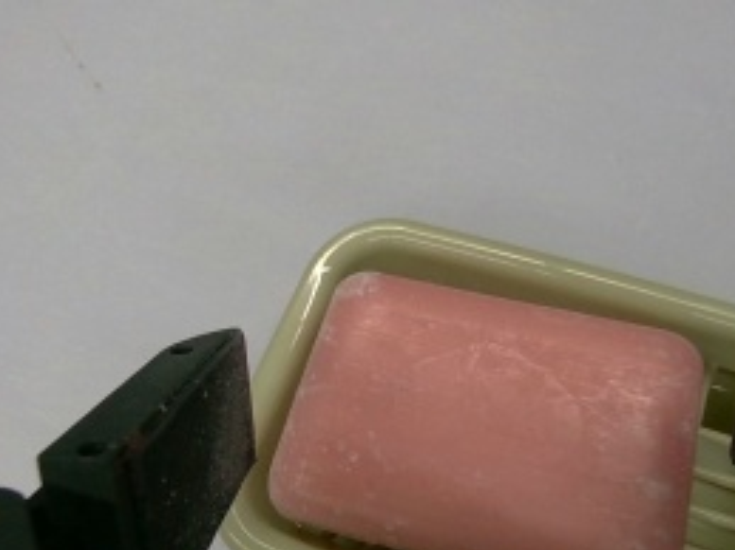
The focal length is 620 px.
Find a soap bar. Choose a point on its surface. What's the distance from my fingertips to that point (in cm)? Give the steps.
Where the fingertips would meet: at (490, 387), depth ≈ 11.2 cm
Soap bar: at (489, 432), depth ≈ 11.4 cm
Forward = object depth − fingertip depth = 11.4 − 11.2 = 0.2 cm
Right of the fingertips ≈ 0.0 cm
Down from the fingertips ≈ 0.8 cm
Distance = √(forward² + right² + down²) = √(0.2² + 0.0² + 0.8²) = 0.8 cm
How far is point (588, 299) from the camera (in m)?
0.139
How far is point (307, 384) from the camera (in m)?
0.122
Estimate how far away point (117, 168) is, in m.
0.208
